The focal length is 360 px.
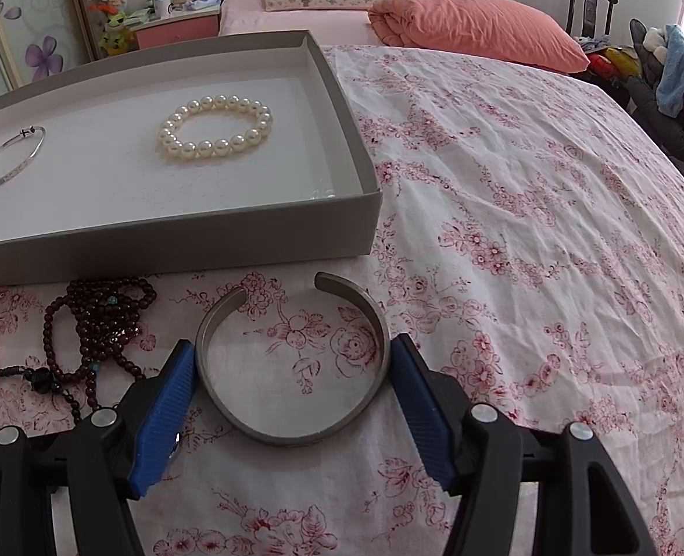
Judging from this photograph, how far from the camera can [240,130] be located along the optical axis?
7.67 inches

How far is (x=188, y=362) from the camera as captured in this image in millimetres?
106

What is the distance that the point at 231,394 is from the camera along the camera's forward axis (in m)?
0.113

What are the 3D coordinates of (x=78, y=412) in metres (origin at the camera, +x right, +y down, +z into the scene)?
(-0.093, 0.052, 0.098)

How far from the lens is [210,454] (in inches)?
3.97

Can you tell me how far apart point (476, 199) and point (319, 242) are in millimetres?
96

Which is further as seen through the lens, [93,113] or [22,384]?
[93,113]

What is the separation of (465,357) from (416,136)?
14.3cm

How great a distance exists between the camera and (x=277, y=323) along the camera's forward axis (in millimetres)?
131

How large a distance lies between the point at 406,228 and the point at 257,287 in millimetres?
72

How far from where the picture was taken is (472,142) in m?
0.211

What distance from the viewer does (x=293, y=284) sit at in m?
0.141

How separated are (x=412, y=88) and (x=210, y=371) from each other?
248mm

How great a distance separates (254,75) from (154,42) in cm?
172.5

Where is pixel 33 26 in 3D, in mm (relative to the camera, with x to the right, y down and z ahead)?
(-1362, -1142, 849)

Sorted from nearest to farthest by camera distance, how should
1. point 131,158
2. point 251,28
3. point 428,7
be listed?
point 131,158, point 428,7, point 251,28

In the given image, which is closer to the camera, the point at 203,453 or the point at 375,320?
the point at 203,453

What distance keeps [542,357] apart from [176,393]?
0.445 feet

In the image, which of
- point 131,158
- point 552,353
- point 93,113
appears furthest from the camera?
point 93,113

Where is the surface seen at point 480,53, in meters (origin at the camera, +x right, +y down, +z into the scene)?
(0.440, -0.650, 0.862)

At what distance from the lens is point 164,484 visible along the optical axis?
0.302 feet

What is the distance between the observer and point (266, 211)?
0.116 meters
